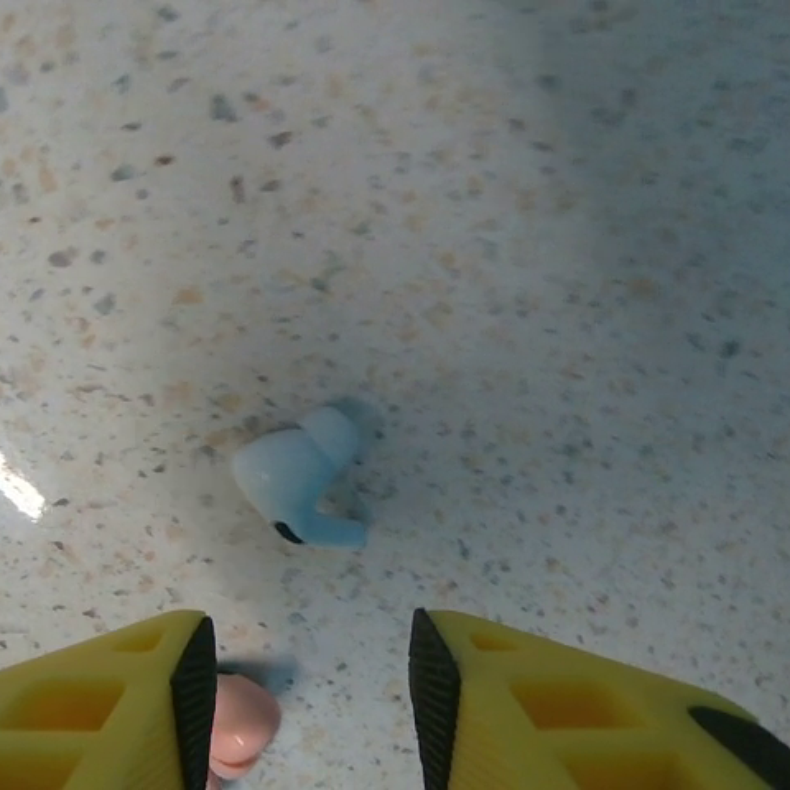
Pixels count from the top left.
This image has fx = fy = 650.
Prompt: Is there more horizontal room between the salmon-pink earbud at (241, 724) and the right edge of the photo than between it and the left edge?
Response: yes

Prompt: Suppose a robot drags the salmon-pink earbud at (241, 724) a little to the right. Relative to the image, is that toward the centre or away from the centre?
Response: toward the centre

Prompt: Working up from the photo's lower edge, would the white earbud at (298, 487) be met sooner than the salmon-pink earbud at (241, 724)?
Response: no

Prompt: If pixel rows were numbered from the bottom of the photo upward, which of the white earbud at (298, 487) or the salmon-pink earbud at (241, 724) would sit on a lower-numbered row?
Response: the salmon-pink earbud

